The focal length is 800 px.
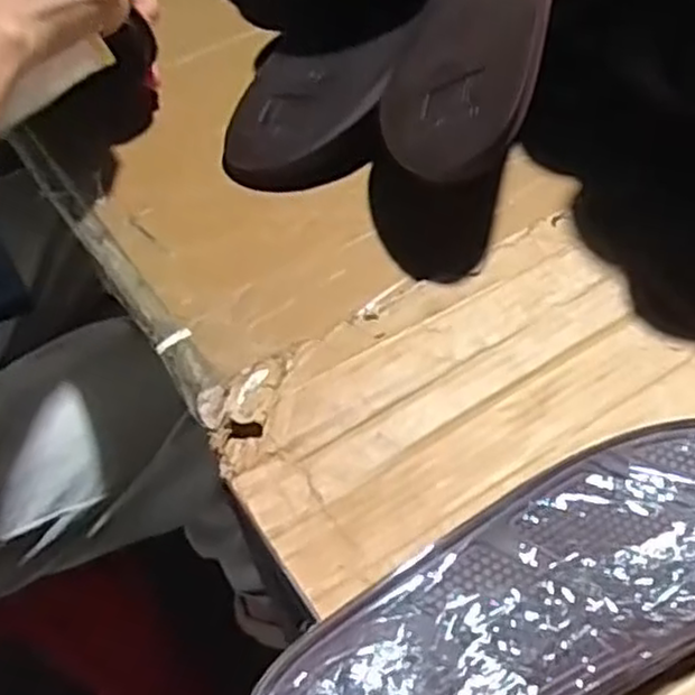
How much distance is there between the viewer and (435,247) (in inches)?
18.03

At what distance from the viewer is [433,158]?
0.413 meters

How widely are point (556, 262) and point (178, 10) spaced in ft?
1.195

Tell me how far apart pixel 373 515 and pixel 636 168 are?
0.844ft

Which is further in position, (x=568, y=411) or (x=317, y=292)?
(x=317, y=292)

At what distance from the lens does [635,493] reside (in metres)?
0.346

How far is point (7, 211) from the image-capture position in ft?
2.345

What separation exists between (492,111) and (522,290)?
0.098 meters

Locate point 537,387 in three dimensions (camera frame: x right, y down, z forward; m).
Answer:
(0.099, 0.021, 0.406)

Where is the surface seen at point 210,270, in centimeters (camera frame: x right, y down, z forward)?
(-7.5, -4.2, 46.8)

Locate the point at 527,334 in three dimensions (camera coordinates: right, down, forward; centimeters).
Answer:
(9.7, -0.7, 42.3)

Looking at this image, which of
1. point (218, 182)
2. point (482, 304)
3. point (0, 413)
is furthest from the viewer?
point (0, 413)

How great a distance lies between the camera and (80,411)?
1.985ft

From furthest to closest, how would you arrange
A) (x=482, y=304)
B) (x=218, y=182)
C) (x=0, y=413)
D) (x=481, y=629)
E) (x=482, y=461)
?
(x=0, y=413) > (x=218, y=182) > (x=482, y=304) > (x=482, y=461) > (x=481, y=629)

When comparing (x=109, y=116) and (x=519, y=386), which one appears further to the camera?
(x=109, y=116)

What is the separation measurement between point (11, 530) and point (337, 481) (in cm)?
31.7

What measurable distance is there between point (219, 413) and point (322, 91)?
23.3cm

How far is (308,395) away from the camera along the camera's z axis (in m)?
0.403

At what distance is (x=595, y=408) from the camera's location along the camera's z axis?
0.398 m

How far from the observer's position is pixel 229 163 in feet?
1.721

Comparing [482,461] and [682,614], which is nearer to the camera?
[682,614]

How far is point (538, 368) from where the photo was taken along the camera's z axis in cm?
41.2

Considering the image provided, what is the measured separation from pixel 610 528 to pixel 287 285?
222 mm
